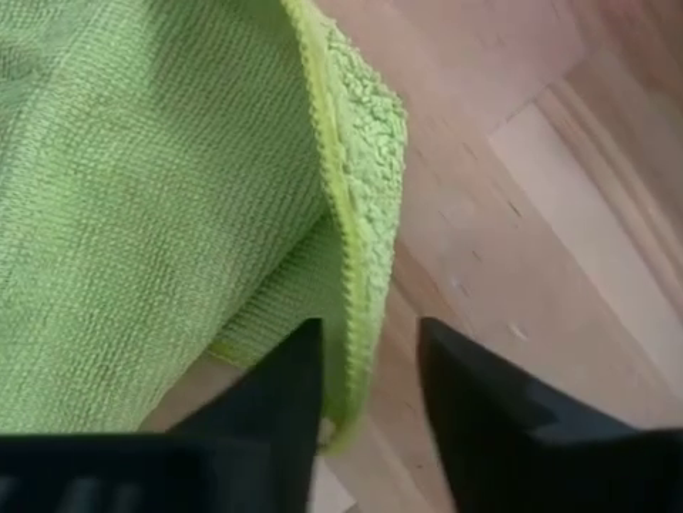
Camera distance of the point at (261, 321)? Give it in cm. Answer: It's roughly 12.3 cm from the lens.
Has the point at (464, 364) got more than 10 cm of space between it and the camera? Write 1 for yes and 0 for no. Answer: 0
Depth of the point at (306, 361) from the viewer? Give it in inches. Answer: Depth: 3.2 in.
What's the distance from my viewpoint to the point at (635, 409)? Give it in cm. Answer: About 12.7 cm.
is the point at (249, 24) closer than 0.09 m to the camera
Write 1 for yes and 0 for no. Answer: 0
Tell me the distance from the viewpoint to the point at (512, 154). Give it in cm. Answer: I'd say 12.6 cm.
